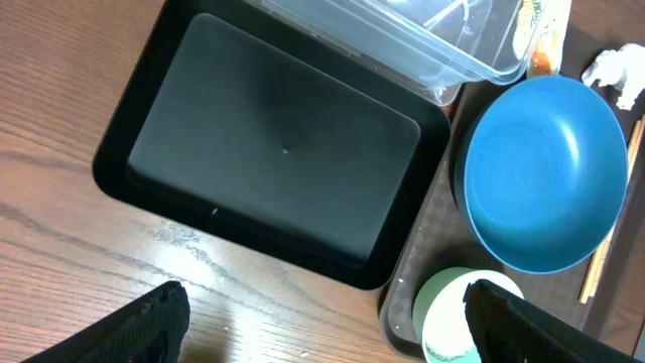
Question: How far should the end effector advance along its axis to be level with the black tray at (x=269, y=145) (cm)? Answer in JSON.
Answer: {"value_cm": 22.8}

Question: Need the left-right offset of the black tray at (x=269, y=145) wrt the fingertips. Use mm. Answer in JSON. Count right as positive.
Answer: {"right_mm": -53}

